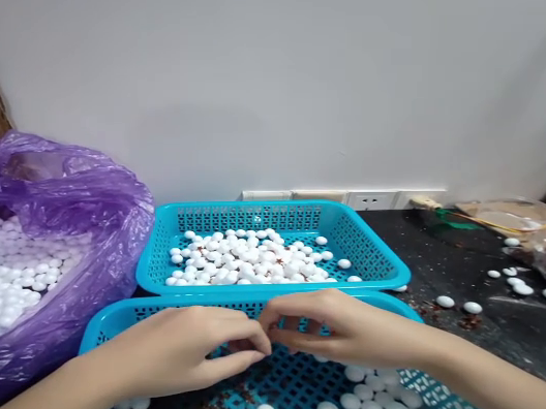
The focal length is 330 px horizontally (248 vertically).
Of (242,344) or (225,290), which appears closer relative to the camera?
(242,344)

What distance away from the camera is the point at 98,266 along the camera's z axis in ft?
0.892

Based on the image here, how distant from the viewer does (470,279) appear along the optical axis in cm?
47.3

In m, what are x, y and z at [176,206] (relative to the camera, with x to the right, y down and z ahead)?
(-0.140, 0.005, 0.463)

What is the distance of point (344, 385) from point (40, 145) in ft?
1.456

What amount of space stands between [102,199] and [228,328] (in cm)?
22.0

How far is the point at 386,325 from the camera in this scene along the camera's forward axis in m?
0.254

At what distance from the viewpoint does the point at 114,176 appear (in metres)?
0.343

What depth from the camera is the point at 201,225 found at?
0.478 meters

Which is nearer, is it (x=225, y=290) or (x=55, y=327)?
(x=55, y=327)

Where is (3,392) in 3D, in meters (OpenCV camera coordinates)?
(-0.200, 0.189, 0.215)

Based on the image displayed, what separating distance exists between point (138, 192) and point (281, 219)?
0.239 m

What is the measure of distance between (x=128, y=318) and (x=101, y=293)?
0.136 feet

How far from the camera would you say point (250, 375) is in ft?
0.969

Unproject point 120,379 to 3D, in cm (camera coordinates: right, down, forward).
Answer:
(-9.4, 14.5, 19.2)

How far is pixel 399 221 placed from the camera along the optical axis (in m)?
0.617

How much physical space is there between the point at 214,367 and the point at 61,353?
0.133 meters

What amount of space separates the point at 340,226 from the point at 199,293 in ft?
0.819

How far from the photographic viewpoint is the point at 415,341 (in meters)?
0.248

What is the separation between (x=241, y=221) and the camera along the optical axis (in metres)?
0.495
